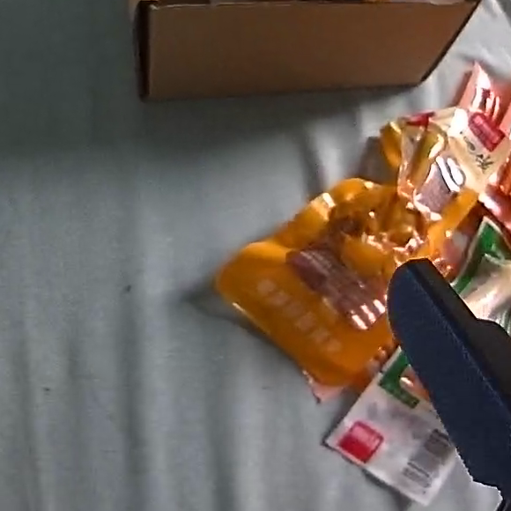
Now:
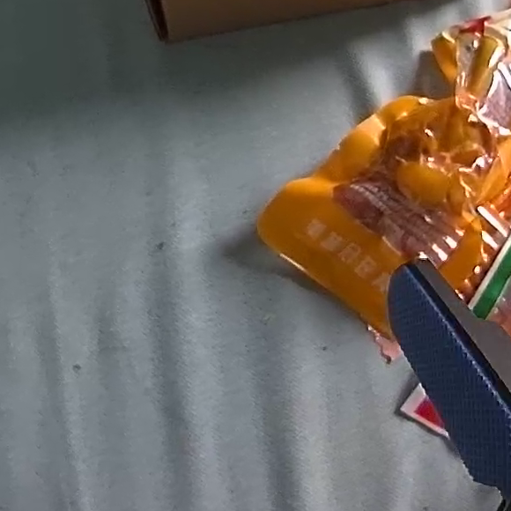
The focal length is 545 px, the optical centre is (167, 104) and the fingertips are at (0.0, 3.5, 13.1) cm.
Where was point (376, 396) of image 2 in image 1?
[306, 431]
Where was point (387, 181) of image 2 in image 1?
[331, 251]
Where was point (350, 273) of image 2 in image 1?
[291, 326]
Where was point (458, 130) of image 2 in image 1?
[396, 215]
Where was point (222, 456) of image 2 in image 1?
[173, 475]
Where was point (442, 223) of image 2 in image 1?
[374, 290]
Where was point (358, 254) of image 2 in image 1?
[300, 310]
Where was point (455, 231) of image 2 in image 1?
[384, 298]
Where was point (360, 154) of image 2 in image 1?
[311, 227]
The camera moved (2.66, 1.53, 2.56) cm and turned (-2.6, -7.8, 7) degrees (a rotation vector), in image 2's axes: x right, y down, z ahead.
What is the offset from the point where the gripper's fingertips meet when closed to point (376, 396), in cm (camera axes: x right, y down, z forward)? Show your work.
Match in image 1: (306, 431)
Lens distortion: noticeable, but triangulation still works here
With the camera's turn undone = (306, 431) rotated by (2.6, 7.8, -7) degrees = (423, 389)
Parallax in x = 423 - 376 = 47 px
Pixels from centre = 423 - 167 = 256 px
Depth = (focal length · move right - pixels from centre · move ahead) / parallax = (545 · 2.66 - 256 · 2.56) / 47 = (1449.7 - 655.36) / 47 = 794.34 / 47 = 16.9 cm
Right of the camera ≈ 7.7 cm
Down from the camera ≈ 10.7 cm
Offset = (right, down, depth) - fingertips = (7.7, 10.7, 16.9) - (0.0, 3.5, 13.1) = (7.7, 7.2, 3.8) cm
Between the fingers? no
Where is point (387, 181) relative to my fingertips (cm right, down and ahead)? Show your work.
Match in image 1: (331, 251)
Lens distortion: noticeable, but triangulation still works here
With the camera's turn undone = (331, 251) rotated by (2.6, 7.8, -7) degrees = (430, 205)
Parallax in x = 430 - 387 = 43 px
Pixels from centre = 430 - 167 = 263 px
Depth = (focal length · move right - pixels from centre · move ahead) / parallax = (545 · 2.66 - 263 · 2.56) / 43 = (1449.7 - 673.28) / 43 = 776.42 / 43 = 18.1 cm
Right of the camera ≈ 7.8 cm
Down from the camera ≈ 2.7 cm
Offset = (right, down, depth) - fingertips = (7.8, 2.7, 18.1) - (0.0, 3.5, 13.1) = (7.8, -0.8, 5.0) cm
Between the fingers? no
